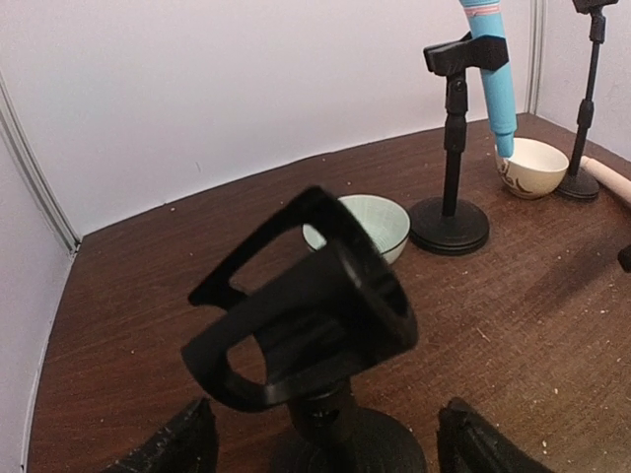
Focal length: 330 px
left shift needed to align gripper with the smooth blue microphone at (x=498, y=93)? no
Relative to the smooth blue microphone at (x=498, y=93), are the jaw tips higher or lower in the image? The jaw tips are lower in the image.
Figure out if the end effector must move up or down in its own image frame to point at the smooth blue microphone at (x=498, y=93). Judging by the wrist camera, the tool tip reaches alignment with the smooth blue microphone at (x=498, y=93) by moving up.
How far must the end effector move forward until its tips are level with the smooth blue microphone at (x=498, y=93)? The approach-axis offset between the TCP and the smooth blue microphone at (x=498, y=93) is 25.8 centimeters.
